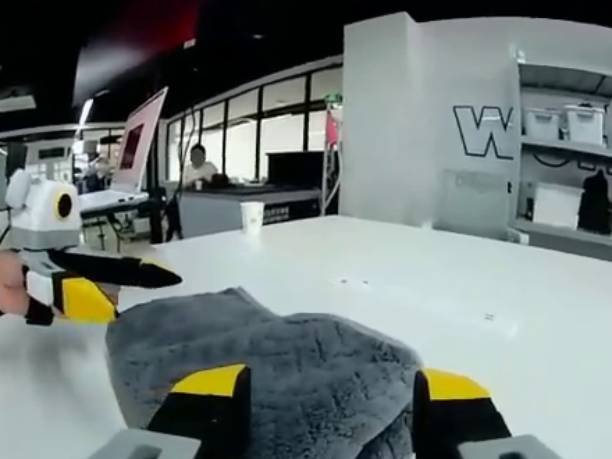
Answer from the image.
Operator: Does point (443, 145) appear closer to the camera than point (155, 452) in this picture? Return a boolean.
Robot: false
Operator: Checking: how far is point (348, 173) from my camera right now?
Robot: 277.3 centimetres
Operator: Estimate how far point (123, 298) lies from point (263, 246) in the physical scene.
Robot: 36.3 centimetres
Operator: Which lies at a shorter distance from the camera: point (123, 298) or point (263, 246)?
Robot: point (123, 298)
